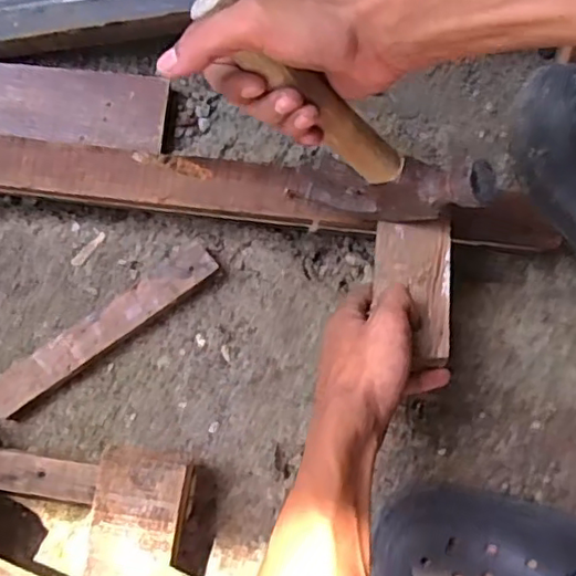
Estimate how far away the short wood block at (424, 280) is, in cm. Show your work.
Edge pixels: (421, 222), (420, 370)
Physical size ≈ 10.5 cm
Apparent size = √((421 − 420)² + (370 − 222)²) = 148 px
Focal length ≈ 670 px
Depth = focal length × physical size / apparent size = 670 × 10.5 / 148 = 47.5 cm
